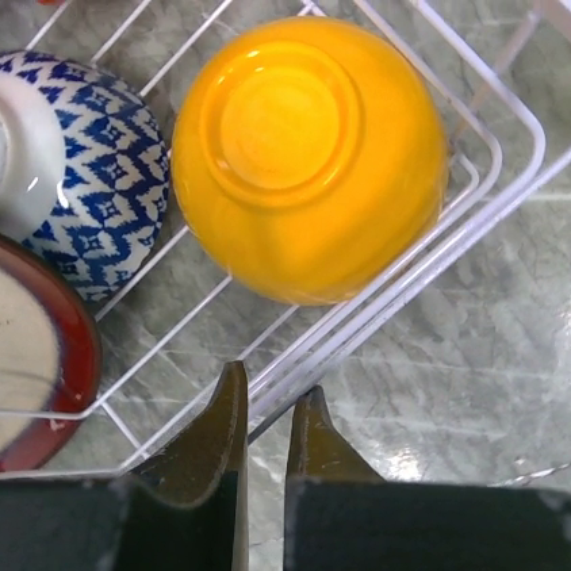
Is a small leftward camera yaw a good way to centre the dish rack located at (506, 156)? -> No
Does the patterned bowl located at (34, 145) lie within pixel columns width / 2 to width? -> No
